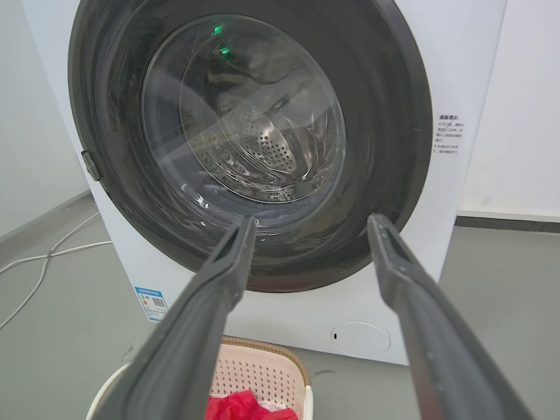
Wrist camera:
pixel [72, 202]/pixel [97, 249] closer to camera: pixel [97, 249]
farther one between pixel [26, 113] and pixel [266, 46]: pixel [26, 113]
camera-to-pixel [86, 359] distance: 704 millimeters
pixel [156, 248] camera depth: 579 millimeters
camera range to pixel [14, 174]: 1081 millimeters
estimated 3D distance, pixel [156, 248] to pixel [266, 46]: 418 millimeters
